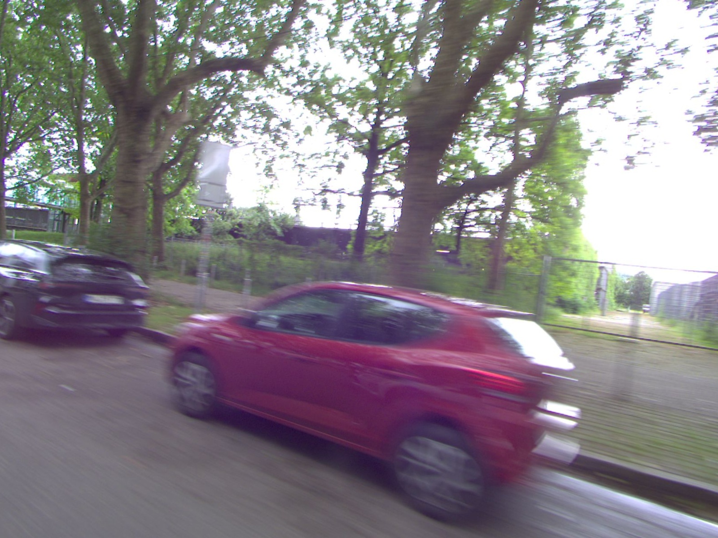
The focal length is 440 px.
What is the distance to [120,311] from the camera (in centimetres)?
717

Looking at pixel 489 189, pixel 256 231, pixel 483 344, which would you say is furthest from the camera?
pixel 256 231

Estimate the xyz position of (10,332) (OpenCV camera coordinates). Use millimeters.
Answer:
(-4941, 879, 6521)

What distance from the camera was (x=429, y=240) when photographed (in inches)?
273

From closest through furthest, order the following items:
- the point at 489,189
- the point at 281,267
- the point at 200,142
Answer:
the point at 489,189 → the point at 200,142 → the point at 281,267

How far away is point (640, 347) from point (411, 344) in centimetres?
1341

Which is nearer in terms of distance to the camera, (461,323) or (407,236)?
(461,323)

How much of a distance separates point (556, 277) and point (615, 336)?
15.8 ft

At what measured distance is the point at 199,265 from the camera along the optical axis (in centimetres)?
2262

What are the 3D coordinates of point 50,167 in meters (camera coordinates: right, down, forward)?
(-26.91, -8.53, 40.21)

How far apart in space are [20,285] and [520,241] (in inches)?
966

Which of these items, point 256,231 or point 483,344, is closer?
point 483,344

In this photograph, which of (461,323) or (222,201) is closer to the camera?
(461,323)

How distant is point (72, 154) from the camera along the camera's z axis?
3200cm

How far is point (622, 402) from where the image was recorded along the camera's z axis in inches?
254

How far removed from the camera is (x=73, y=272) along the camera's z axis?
21.9 ft

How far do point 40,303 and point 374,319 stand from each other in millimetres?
4958

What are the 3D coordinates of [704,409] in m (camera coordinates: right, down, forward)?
(5.30, 2.07, 6.50)

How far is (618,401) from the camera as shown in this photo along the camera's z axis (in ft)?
21.3

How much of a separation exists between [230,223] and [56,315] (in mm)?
42812

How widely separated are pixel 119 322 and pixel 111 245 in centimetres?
513

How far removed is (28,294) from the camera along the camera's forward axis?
6377 millimetres

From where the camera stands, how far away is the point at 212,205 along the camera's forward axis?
28.9 ft
